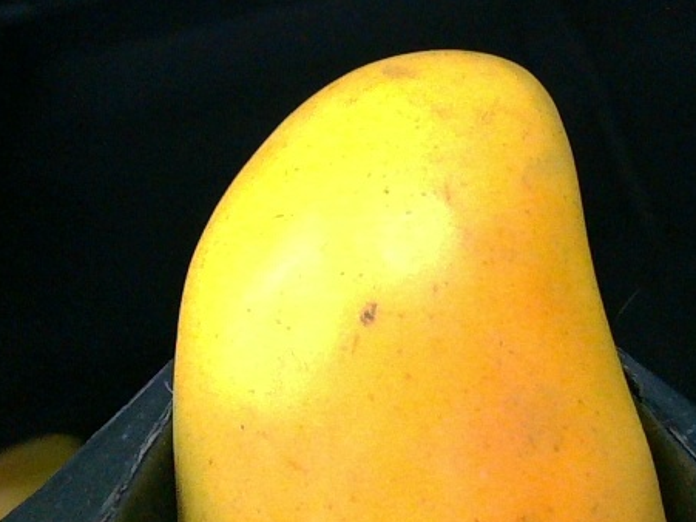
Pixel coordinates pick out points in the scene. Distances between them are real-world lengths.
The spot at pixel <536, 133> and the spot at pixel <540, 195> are 1 cm apart.
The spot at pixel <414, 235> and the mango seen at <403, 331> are 1 cm apart.
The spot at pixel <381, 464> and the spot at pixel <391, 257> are 2 cm apart.
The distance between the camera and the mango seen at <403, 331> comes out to 7 cm.
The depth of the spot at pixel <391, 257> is 7 cm.
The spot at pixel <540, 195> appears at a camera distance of 8 cm.
